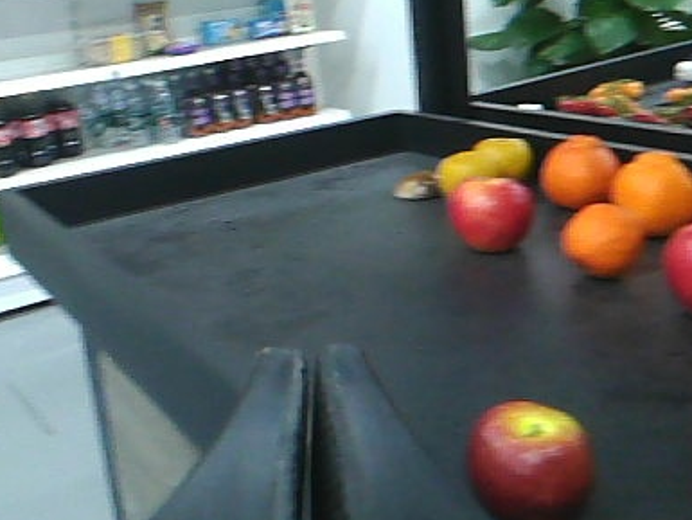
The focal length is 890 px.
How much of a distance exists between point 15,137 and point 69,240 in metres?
1.99

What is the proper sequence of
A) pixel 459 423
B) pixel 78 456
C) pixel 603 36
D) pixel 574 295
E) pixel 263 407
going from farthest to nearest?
pixel 603 36
pixel 78 456
pixel 574 295
pixel 459 423
pixel 263 407

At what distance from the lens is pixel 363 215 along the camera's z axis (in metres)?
1.23

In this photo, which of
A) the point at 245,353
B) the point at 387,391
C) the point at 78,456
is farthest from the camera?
the point at 78,456

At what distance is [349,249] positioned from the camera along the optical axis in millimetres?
1096

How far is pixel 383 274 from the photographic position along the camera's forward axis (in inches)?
39.75

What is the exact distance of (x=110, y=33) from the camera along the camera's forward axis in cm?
309.5

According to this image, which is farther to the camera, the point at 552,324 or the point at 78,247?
the point at 78,247

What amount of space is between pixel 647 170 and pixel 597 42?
5.736ft

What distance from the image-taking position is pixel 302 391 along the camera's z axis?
10.4 cm

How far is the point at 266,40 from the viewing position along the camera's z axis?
10.354ft

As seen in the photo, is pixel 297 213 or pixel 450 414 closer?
pixel 450 414

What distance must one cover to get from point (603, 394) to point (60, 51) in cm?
271.8

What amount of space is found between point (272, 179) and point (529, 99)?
1.865 ft

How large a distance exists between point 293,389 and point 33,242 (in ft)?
3.53

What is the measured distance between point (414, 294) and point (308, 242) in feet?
0.76

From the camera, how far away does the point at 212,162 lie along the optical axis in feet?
4.54

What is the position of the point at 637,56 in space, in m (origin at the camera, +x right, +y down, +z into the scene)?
(0.604, -0.423, 1.856)

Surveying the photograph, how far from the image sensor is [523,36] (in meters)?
2.96

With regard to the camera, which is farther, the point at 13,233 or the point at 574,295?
the point at 13,233

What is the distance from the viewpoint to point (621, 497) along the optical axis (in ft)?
1.97

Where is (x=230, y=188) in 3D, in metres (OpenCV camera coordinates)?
(-0.184, -0.114, 1.404)

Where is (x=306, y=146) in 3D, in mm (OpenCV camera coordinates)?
(-66, -188, 1470)
